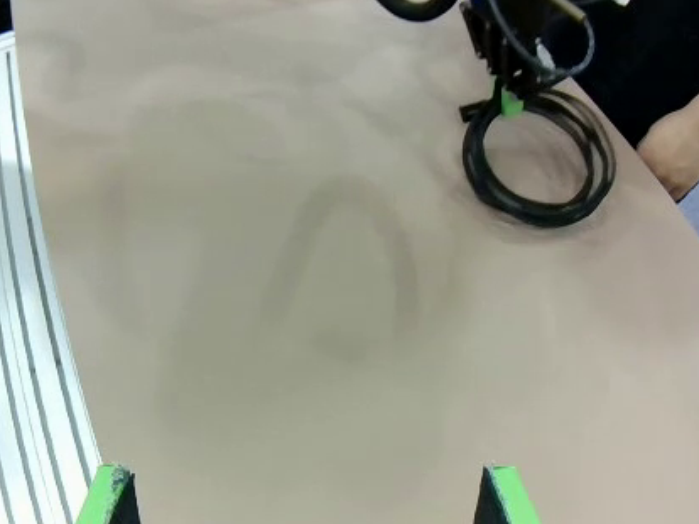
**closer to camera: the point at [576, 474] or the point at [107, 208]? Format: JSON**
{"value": "point at [576, 474]"}

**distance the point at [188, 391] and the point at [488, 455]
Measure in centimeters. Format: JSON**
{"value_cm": 22.8}

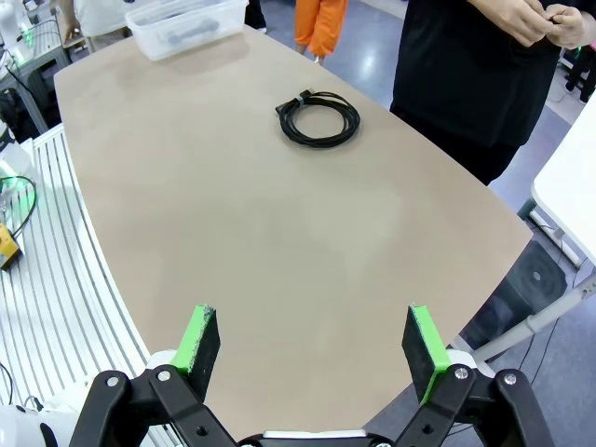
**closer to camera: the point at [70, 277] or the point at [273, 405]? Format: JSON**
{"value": "point at [273, 405]"}

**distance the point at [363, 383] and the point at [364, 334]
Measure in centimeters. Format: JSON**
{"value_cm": 6.2}

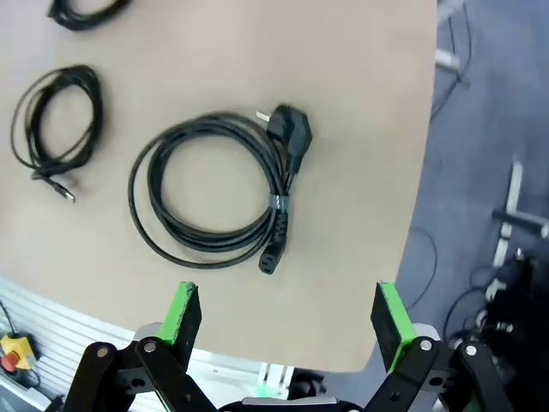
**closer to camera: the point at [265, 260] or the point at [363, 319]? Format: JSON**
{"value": "point at [265, 260]"}

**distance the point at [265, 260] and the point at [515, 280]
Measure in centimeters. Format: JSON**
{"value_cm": 156.9}

